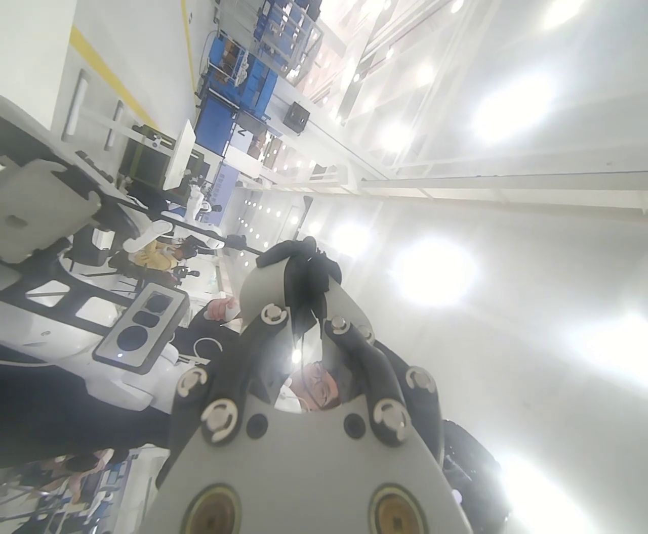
Checking: how far is pixel (461, 339) from pixel (239, 362)? Answer in m. Just the number.
Answer: 4.34
Roughly how far is pixel (267, 127) from pixel (540, 23) in the actual scene? Answer in m. Just the number.
Answer: 4.73
checking depth order, pixel (267, 127) or pixel (535, 408) nearer the camera?
Answer: pixel (535, 408)
i need the depth for pixel (482, 408)
Answer in m. Just the number.
Answer: 3.21
need distance pixel (482, 408) to pixel (475, 95)
Answer in m. Just the number.
Answer: 4.91
